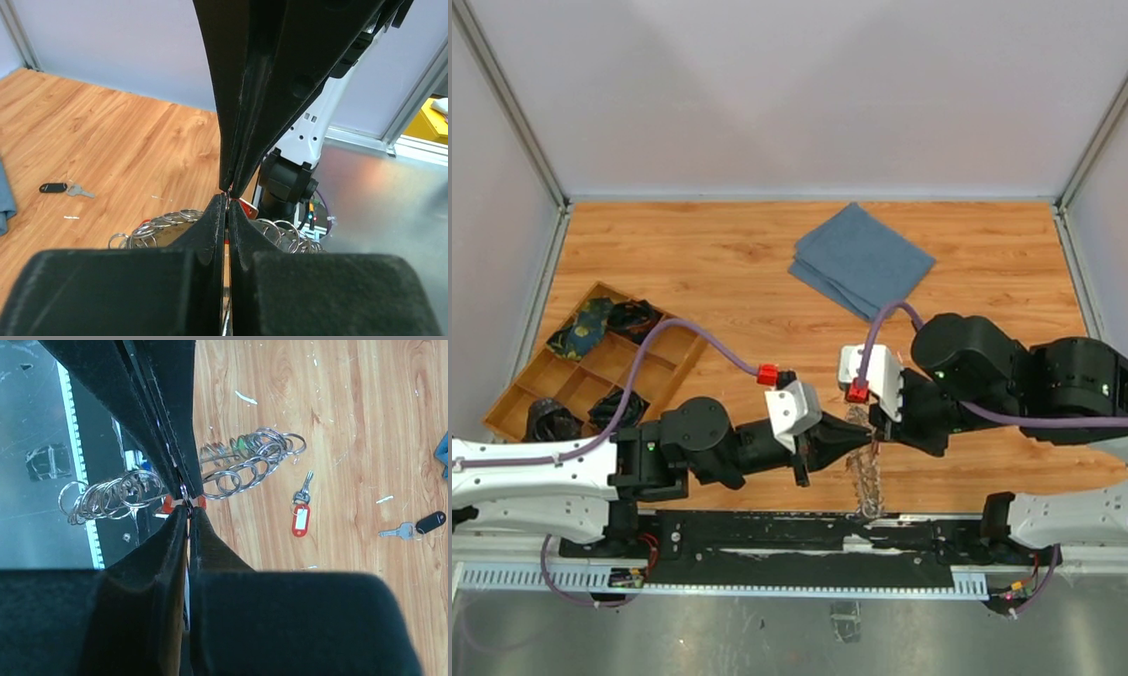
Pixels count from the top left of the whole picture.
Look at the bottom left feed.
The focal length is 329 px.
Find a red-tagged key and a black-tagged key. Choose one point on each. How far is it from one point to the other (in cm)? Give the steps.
Red-tagged key: pixel (300, 520), depth ≈ 46.7 cm
Black-tagged key: pixel (429, 522), depth ≈ 47.5 cm
Difference in the image plane ≈ 19.4 cm
Depth difference = 47.5 − 46.7 = 0.8 cm
Distance = √(difference in the image plane² + depth difference²) = √(19.4² + 0.8²) = 19.4 cm
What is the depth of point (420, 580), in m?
0.49
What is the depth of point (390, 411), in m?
0.46
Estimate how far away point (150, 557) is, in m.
0.09
